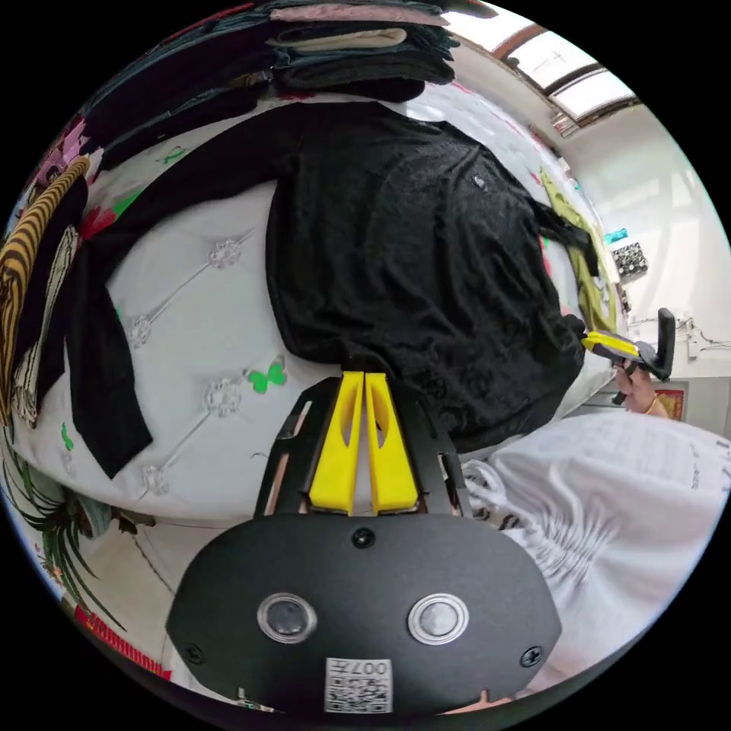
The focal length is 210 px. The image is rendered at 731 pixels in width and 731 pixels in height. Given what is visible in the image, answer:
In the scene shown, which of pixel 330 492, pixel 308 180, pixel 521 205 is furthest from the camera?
pixel 521 205

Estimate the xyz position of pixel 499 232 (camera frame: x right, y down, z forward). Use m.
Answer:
(0.189, -0.197, 0.234)

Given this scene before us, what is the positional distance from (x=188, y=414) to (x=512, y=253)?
41.3 cm

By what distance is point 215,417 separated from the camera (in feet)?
0.445

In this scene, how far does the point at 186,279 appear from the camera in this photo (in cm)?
13.4

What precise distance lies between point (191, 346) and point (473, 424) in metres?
0.272

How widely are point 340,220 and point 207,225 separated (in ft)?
0.422

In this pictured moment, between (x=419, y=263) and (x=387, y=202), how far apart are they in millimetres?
79

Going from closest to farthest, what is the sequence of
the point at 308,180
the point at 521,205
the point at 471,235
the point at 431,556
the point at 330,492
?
the point at 431,556 → the point at 330,492 → the point at 308,180 → the point at 471,235 → the point at 521,205

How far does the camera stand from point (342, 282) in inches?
6.70

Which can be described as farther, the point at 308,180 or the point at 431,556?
the point at 308,180

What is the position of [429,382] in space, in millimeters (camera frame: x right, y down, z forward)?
(59, 11, 197)

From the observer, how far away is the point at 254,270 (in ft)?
0.502

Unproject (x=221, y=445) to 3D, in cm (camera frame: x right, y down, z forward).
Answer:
(-11.0, 5.6, 13.5)

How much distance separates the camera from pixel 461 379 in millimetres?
204

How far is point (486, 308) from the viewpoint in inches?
8.58

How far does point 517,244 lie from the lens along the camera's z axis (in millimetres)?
242

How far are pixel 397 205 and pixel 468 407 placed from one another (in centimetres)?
22.8

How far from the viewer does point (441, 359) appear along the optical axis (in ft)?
0.638

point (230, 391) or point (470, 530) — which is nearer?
point (470, 530)

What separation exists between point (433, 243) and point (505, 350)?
0.149m

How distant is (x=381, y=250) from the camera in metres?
0.183

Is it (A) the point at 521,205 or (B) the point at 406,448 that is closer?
(B) the point at 406,448
